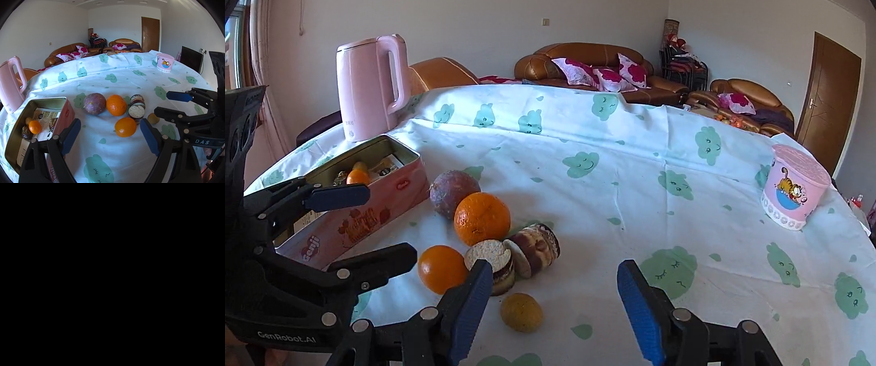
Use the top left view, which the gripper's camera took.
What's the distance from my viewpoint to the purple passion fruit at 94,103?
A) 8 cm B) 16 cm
B
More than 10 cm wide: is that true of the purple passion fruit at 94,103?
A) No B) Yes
A
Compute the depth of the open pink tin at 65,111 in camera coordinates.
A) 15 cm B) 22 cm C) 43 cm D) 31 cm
A
